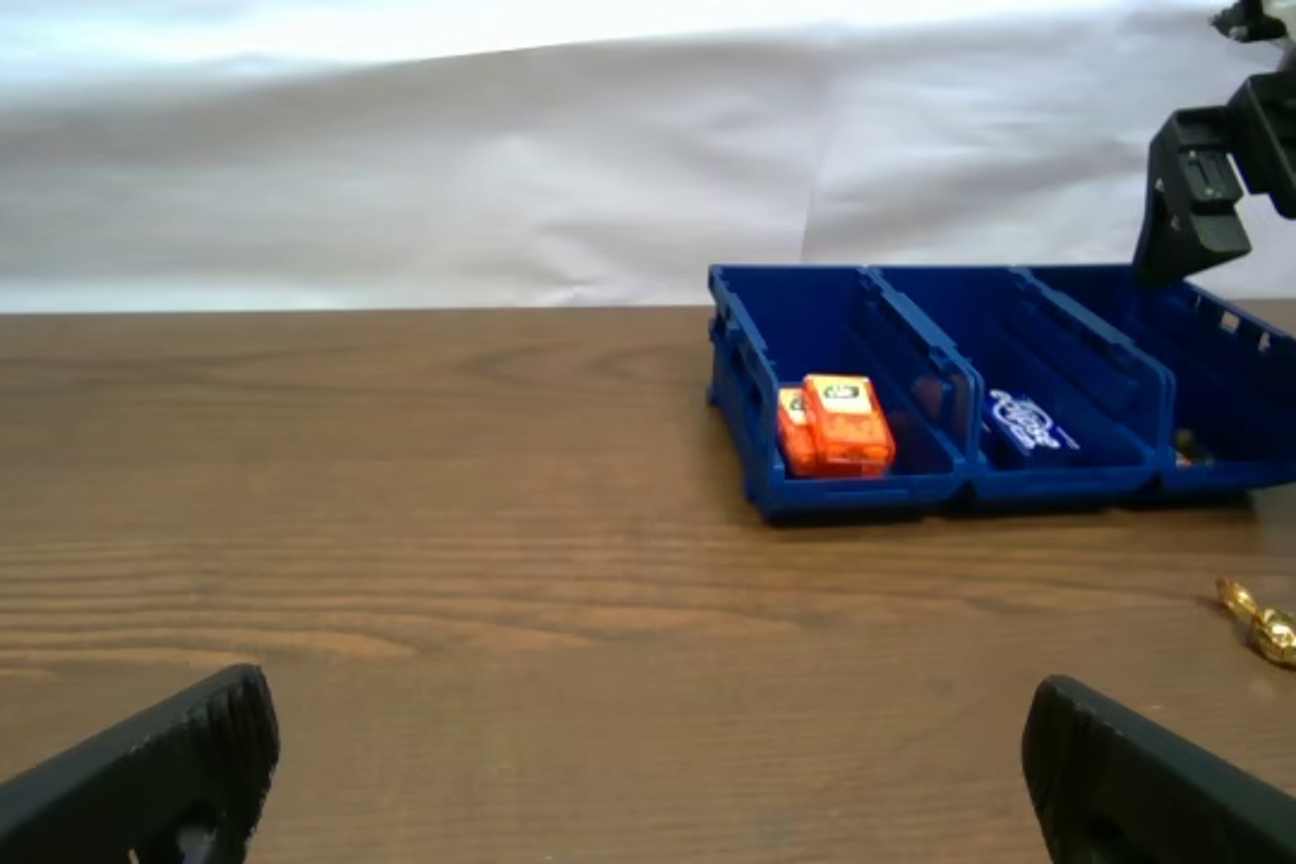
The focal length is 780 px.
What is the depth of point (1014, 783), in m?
0.274
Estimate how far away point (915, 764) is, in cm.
27.9
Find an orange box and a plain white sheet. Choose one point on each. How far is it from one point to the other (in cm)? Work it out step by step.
Orange box: at (855, 445), depth ≈ 38.1 cm
Plain white sheet: at (183, 154), depth ≈ 52.8 cm
Offset in the image plane ≈ 46.0 cm
Depth offset = 52.8 - 38.1 = 14.7 cm
Distance = sqrt(offset in the image plane^2 + depth offset^2) = sqrt(46.0^2 + 14.7^2) = 48.3 cm
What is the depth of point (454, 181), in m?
0.548
